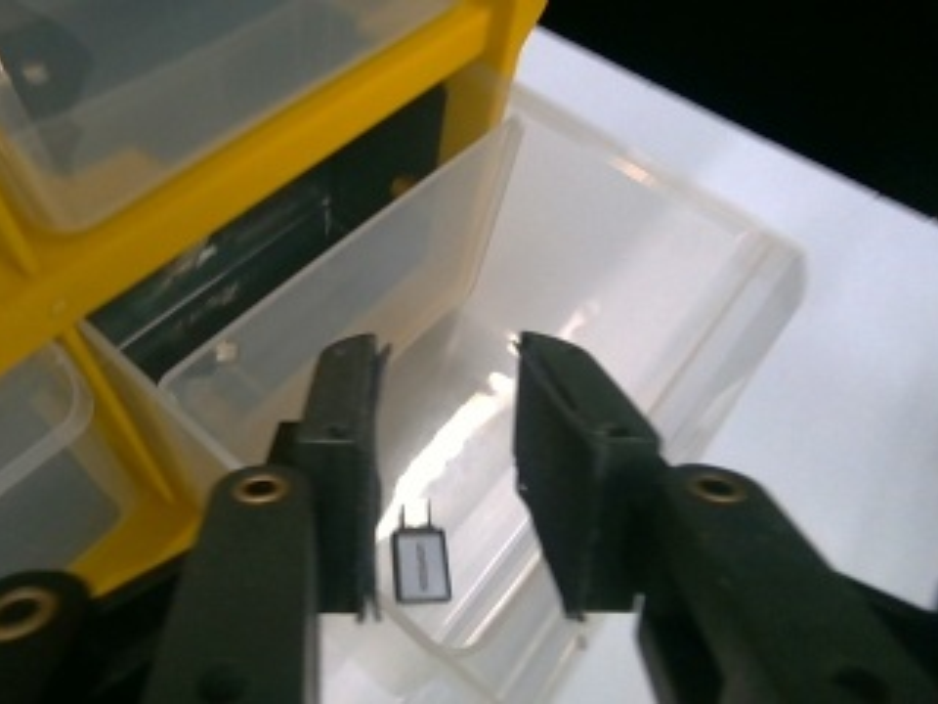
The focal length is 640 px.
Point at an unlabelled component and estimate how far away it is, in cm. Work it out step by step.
Location: (423, 564)
Edges: (391, 554), (446, 550)
Apparent size = √((446 - 391)² + (554 - 550)²) = 55 px
True size ≈ 1.5 cm
Distance = focal length × true size / apparent size = 640 × 1.5 / 55 = 17.5 cm
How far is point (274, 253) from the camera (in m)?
0.232
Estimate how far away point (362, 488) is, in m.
0.073
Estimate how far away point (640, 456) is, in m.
0.070
